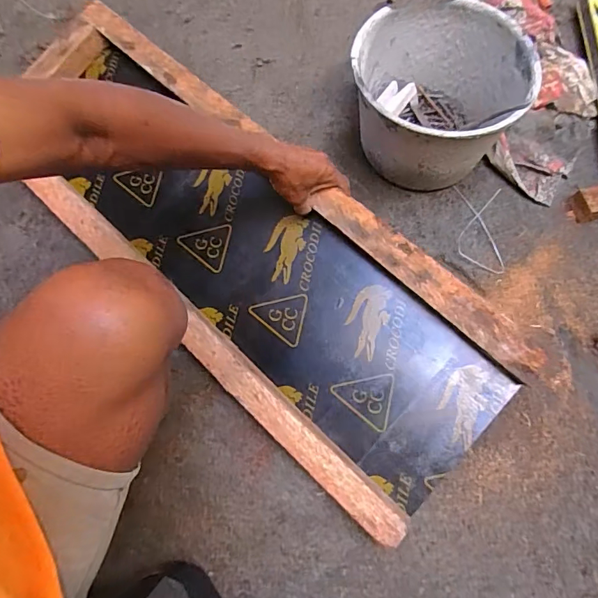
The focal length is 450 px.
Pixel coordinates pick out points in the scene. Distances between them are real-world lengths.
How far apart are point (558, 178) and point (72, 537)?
0.86 meters

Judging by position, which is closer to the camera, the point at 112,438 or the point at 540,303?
the point at 112,438

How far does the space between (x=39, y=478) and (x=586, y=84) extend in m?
1.02

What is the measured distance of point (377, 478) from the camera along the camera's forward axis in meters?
0.61

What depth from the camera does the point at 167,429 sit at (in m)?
0.67

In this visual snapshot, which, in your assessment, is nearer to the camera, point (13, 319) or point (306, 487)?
point (13, 319)

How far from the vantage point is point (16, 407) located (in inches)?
12.82

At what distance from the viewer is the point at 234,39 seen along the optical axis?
886mm

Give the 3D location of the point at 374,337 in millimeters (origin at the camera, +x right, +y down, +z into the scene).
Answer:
(109, 53, 641)

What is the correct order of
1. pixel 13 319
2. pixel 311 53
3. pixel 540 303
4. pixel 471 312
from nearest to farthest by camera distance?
1. pixel 13 319
2. pixel 471 312
3. pixel 540 303
4. pixel 311 53

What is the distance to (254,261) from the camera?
2.295 ft

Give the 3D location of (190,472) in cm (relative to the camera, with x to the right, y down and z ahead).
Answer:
(-15.0, 24.0, 64.8)

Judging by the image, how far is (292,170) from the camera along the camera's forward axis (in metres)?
0.57

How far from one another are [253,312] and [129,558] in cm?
35.4

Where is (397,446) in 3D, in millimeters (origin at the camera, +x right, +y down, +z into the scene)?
(134, 198, 611)

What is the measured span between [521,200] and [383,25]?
1.243ft

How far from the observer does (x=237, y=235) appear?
711 mm

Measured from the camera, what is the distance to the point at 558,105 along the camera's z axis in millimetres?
770

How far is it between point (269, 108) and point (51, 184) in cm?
40.7

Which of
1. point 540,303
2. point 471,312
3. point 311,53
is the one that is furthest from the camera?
point 311,53

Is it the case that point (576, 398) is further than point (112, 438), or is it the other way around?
point (576, 398)

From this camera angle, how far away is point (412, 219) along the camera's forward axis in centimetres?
76.4

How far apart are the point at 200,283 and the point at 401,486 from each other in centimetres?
41.2
